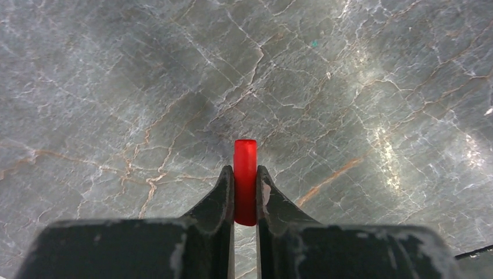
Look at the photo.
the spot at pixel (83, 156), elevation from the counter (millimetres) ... 0
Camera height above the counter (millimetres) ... 125
